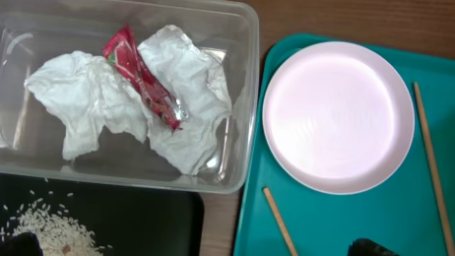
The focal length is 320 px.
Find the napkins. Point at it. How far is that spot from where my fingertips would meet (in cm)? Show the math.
Where the fingertips would meet: at (192, 251), depth ≈ 9.5 cm
Napkins: at (93, 107), depth ≈ 37.8 cm
Ahead = object depth - fingertip depth = 37.8 - 9.5 = 28.3 cm
Right of the fingertips ≈ -12.1 cm
Down from the fingertips ≈ -7.0 cm
Total distance = √(ahead² + right² + down²) = √(28.3² + (-12.1)² + (-7.0)²) = 31.6 cm
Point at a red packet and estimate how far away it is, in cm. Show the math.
Position in the image: (143, 76)
Edges: (113, 36), (172, 129)
Span in pixels = √((172 - 113)² + (129 - 36)²) = 110 px
True span ≈ 12.6 cm
Distance from the camera = focal length × true span / span in pixels = 320 × 12.6 / 110 = 36.7 cm
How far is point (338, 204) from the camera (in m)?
0.40
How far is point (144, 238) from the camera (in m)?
0.39
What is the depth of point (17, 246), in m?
0.08
